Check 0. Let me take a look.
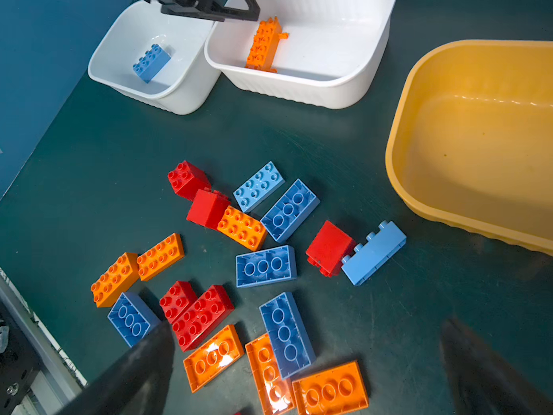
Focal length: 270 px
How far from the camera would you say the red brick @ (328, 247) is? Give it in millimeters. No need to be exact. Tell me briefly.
The depth is 270mm.
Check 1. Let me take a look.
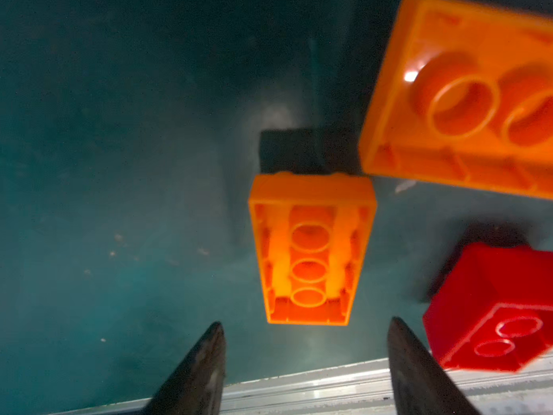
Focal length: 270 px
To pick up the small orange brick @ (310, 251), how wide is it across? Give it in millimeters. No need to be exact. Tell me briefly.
Best guess: 31mm.
